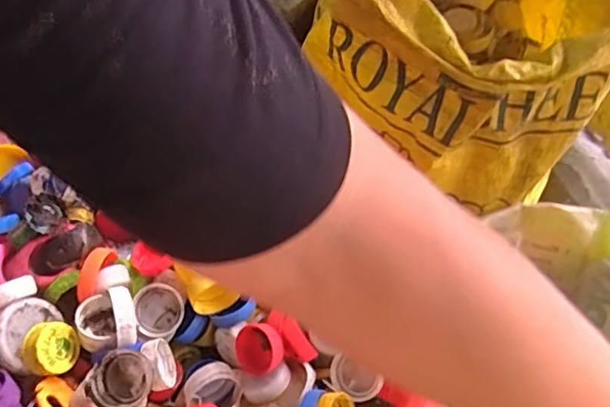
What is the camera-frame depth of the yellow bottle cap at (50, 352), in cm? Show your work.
Edges: (20, 348), (80, 348)
True size across the line of sight ≈ 3.6 cm
Size in the image = 80 − 20 = 60 px
Focal length ≈ 580 px
Distance = focal length × true size / size in the image = 580 × 3.6 / 60 = 34.8 cm
